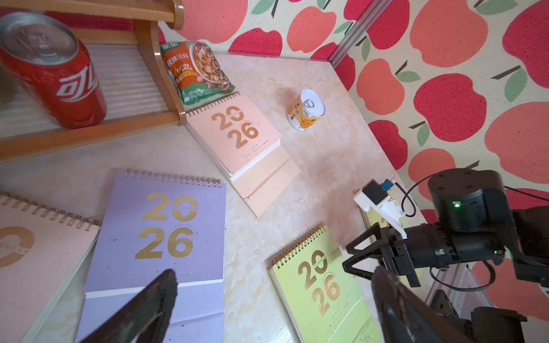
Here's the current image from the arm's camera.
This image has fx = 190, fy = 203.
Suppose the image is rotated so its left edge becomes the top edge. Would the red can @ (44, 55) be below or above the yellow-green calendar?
Above.

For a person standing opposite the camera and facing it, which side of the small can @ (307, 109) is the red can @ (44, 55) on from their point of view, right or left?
Right.

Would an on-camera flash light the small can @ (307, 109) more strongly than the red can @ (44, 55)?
No.

